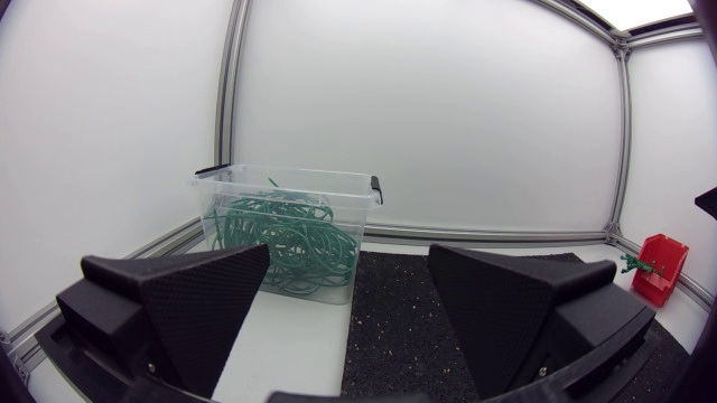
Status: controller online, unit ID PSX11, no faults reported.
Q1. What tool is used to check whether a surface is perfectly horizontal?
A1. A spirit level

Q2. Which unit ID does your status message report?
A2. PSX11

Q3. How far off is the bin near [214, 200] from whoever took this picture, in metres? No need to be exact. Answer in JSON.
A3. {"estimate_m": 0.33}

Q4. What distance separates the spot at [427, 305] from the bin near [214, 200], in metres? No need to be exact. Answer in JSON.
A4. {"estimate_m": 0.35}

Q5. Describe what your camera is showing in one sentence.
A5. Two black gripper fingers reach into a white-walled enclosure that has a clear plastic container of tangled green cords, a black speckled mat and a small red bin holding some green pieces.

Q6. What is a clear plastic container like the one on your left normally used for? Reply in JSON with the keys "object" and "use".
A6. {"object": "clear plastic container", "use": "storing and carrying items"}

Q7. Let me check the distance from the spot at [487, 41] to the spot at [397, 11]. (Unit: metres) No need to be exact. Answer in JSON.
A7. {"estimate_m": 0.26}

